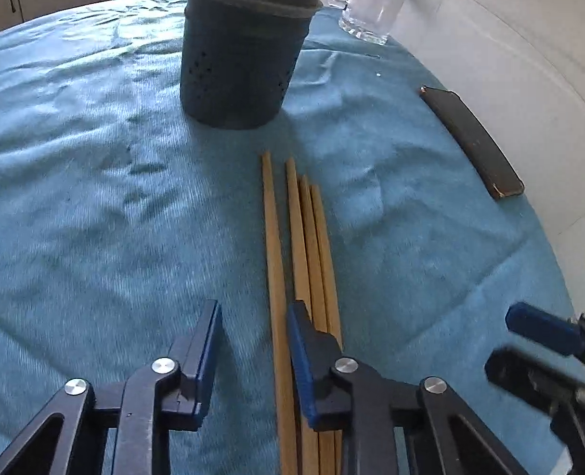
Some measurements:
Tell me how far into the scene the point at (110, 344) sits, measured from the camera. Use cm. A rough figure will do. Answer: 11
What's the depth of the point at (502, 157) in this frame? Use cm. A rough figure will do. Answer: 29
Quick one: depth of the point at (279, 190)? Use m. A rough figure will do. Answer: 0.17
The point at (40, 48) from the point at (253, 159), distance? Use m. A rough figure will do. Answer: 0.29
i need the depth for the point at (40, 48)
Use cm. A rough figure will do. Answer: 18
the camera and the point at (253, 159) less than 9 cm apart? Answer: no
